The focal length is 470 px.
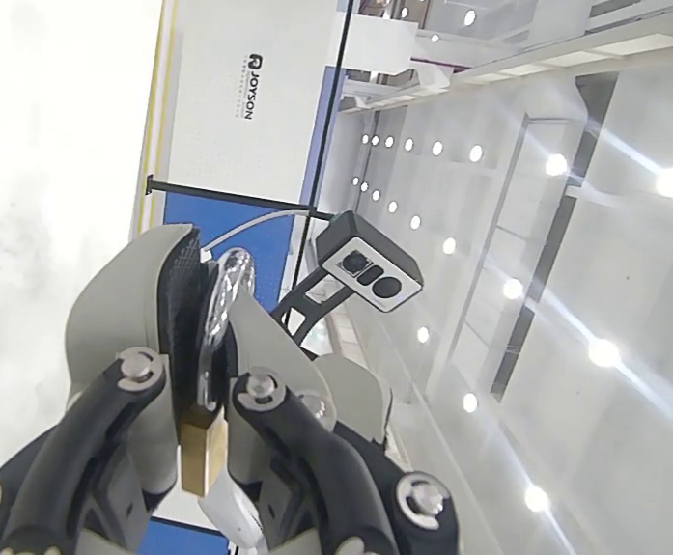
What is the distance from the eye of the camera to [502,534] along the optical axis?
17.027ft

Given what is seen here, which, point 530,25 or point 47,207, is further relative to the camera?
point 530,25

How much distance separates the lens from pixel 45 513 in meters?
0.06

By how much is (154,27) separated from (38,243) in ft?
1.14

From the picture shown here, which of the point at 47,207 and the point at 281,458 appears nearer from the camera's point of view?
the point at 281,458

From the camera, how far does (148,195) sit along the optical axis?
301.5 centimetres

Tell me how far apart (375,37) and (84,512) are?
5.84 m

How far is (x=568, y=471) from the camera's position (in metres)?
4.64

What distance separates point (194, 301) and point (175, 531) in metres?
4.35

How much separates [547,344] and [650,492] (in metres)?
1.44

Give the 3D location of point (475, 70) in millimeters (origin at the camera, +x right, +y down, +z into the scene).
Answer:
(1491, -2259, 5505)

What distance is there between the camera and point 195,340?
11.2 centimetres

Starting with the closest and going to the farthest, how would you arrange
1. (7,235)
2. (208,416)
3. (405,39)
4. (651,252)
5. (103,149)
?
(208,416)
(7,235)
(103,149)
(651,252)
(405,39)

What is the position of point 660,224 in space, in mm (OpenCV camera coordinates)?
(2448, -409, 4147)

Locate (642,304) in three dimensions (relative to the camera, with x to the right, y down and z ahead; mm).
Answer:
(2354, 211, 4229)

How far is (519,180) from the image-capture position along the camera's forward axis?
5471 millimetres

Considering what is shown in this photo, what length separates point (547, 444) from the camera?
4852 millimetres

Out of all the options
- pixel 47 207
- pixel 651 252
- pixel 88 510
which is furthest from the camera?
pixel 651 252

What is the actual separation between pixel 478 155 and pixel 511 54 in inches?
43.57

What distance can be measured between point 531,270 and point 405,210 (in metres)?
2.13

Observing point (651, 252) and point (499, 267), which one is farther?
point (499, 267)

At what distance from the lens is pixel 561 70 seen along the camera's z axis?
508.3 centimetres

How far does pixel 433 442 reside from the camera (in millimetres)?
6105
